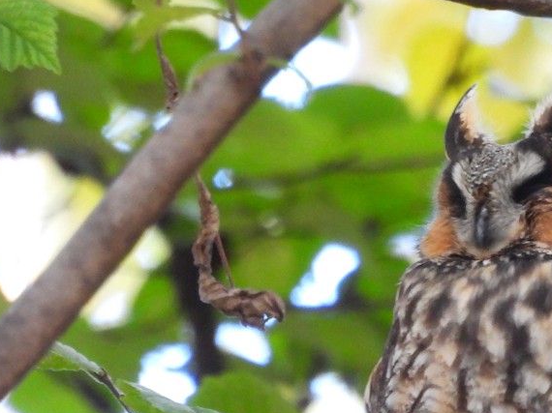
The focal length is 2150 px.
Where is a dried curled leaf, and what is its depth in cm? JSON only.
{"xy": [218, 290], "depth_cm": 85.6}
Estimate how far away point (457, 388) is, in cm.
115.1
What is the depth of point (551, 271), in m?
1.209
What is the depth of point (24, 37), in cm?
84.8
